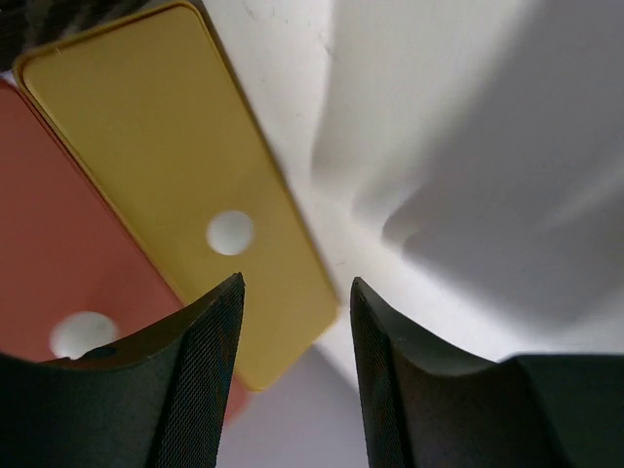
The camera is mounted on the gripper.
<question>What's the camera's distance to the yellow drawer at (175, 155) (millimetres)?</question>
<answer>163</answer>
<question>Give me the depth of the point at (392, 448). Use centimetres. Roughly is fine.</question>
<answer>7</answer>
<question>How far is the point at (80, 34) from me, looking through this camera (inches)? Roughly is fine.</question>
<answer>5</answer>
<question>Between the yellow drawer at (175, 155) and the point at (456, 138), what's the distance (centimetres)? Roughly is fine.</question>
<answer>12</answer>
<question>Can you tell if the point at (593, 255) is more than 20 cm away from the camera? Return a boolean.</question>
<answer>False</answer>
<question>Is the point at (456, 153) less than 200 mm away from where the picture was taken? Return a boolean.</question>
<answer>True</answer>
